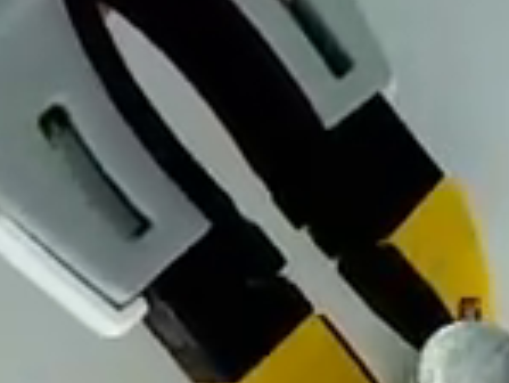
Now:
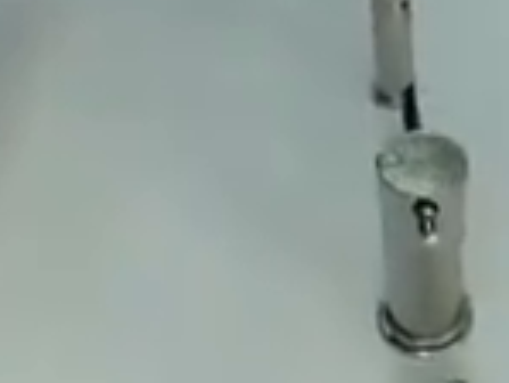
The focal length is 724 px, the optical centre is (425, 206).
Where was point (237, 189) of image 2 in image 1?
[459, 139]
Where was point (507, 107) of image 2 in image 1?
out of view
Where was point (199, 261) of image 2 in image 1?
hidden
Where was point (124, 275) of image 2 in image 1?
hidden
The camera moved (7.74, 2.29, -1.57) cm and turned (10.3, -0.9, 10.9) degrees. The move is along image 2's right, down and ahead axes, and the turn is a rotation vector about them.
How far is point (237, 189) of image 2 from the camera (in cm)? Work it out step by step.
Match in image 1: (459, 139)
Lens distortion: small
Without the rotation = (459, 139) rotated by (-10.3, 0.9, -10.9) degrees = (469, 262)
Disparity in x = 469 - 237 = 232 px
Pixels from centre = 469 - 425 = 44 px
Depth = (focal length * move right - pixels from centre * move ahead) / disparity = (724 * 7.74 - 44 * (-1.57)) / 232 = (5603.76 - (-69.08)) / 232 = 5672.84 / 232 = 24.5 cm
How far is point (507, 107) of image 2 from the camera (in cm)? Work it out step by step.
Match in image 1: out of view, so can't triangulate
Depth by eye ≈ 26.4 cm
